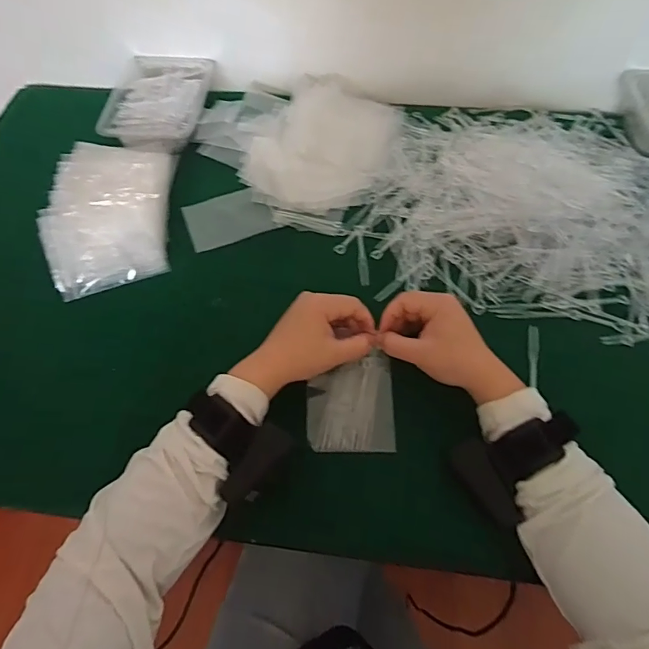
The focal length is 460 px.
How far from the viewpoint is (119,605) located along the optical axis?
0.316m

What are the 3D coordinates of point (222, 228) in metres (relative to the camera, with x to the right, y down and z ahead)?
(-0.126, -0.120, 0.555)

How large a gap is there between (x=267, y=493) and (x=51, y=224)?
38.3cm

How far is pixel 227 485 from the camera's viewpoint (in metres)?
0.378

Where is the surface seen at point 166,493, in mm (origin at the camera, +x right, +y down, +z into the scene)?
(-122, 129, 357)

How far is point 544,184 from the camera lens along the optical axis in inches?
20.90

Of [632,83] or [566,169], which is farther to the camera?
[632,83]

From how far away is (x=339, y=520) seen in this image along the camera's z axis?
51.1 centimetres

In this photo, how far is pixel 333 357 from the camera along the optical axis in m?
0.427

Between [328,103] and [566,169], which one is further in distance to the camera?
[328,103]

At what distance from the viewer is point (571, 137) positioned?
62.1 centimetres

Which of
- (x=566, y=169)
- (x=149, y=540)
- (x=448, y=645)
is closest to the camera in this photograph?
(x=149, y=540)

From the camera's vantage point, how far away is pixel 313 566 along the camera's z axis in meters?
0.519

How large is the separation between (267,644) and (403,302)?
0.381 m

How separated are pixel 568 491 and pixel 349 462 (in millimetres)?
224

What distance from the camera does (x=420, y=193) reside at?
22.65 inches

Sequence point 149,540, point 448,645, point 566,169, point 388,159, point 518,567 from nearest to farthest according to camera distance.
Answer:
point 149,540, point 518,567, point 566,169, point 388,159, point 448,645

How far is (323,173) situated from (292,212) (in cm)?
7.0

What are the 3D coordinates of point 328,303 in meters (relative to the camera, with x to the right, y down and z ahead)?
(0.003, -0.021, 0.426)

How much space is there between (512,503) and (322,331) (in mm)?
207

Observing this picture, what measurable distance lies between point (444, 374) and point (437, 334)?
0.035 m

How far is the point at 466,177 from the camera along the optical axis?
55.2 centimetres

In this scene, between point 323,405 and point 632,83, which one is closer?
point 323,405
